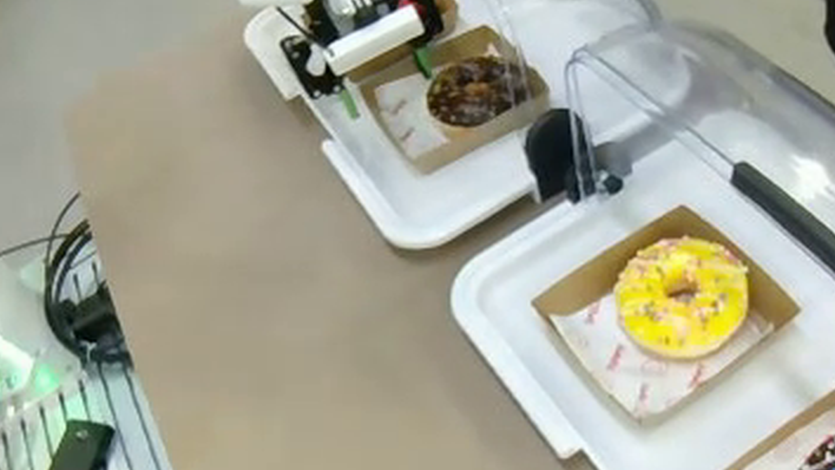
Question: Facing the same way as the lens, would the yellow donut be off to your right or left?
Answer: right

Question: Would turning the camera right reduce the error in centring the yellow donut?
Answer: yes

